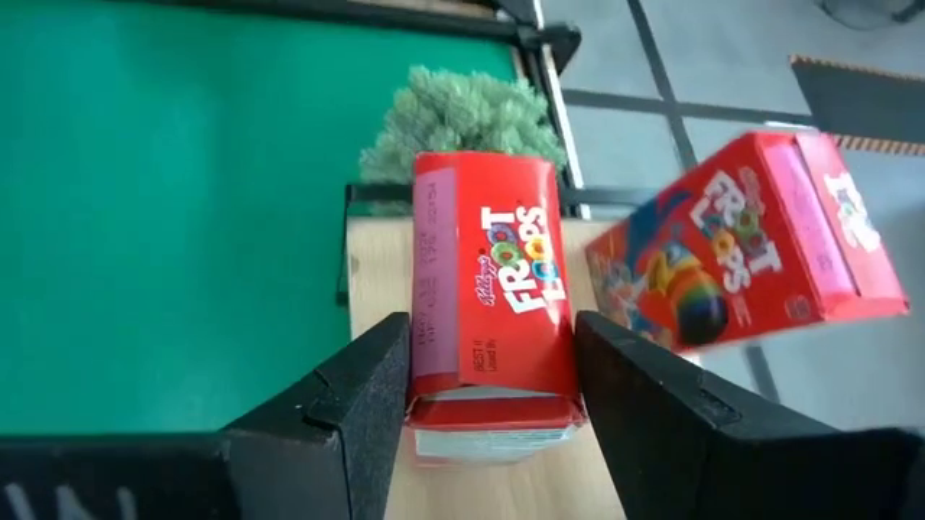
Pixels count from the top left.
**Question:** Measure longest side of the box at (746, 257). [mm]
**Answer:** Judging from the image, the box at (746, 257) is about 125 mm long.

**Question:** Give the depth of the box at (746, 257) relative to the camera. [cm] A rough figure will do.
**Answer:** The camera sees the box at (746, 257) at a depth of 17 cm.

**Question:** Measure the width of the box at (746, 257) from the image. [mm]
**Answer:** In reality, the box at (746, 257) is 71 mm wide.

